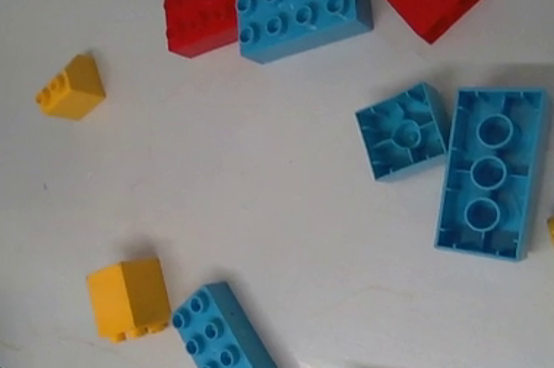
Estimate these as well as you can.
### If the arm reached for the image centre instead of the yellow lego at (73,92), which way would it be off from the yellow lego at (73,92), right or left?
right

### If a hand at the photo's centre retreats from the yellow lego at (73,92), does it go right or left?
right

### Scanning the photo bottom row first and moving up, which gets encountered later, the long blue brick at (317,8) or the yellow lego at (73,92)?
the long blue brick

